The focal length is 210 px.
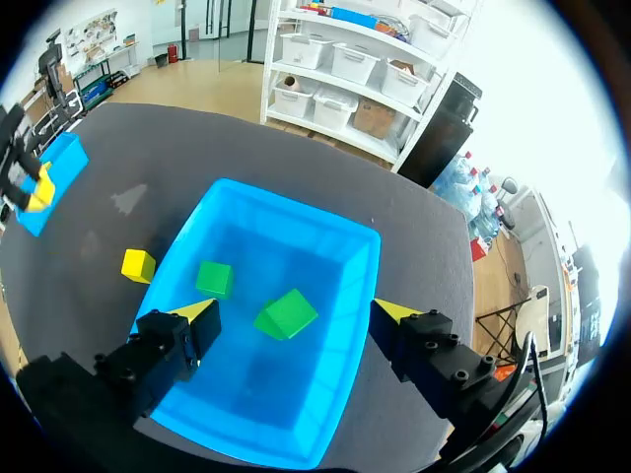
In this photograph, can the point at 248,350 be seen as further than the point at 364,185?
No

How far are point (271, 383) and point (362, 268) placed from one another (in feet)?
0.477

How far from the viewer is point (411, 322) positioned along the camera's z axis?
7.1 centimetres

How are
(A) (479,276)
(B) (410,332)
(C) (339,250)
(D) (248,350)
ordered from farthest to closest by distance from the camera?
(A) (479,276) > (C) (339,250) > (D) (248,350) > (B) (410,332)

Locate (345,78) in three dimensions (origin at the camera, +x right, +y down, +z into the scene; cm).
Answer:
(25.9, -92.9, 100.6)

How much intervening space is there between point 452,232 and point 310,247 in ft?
0.907

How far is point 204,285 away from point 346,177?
25.5cm

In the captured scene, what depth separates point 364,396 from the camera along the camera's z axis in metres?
0.170

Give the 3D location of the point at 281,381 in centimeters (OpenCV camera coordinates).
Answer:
(-2.1, 14.9, 16.5)

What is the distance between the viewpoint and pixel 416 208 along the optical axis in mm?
317

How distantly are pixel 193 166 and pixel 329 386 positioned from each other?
1.104ft

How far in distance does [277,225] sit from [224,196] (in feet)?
0.205

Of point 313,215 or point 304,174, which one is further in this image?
point 304,174

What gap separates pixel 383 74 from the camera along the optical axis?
98.0 cm

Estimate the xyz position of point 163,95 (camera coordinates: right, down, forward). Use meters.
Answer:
(-1.643, -1.592, 1.640)

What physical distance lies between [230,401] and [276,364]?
2.63 inches

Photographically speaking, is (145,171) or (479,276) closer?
(145,171)

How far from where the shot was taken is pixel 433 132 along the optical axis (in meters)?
1.070

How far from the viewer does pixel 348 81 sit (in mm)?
1001

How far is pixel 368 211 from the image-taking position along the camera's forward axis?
29.4 centimetres

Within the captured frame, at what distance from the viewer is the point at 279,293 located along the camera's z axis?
8.36 inches

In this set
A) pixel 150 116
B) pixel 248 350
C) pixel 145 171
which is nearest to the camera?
pixel 248 350

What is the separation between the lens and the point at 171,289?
0.501 ft
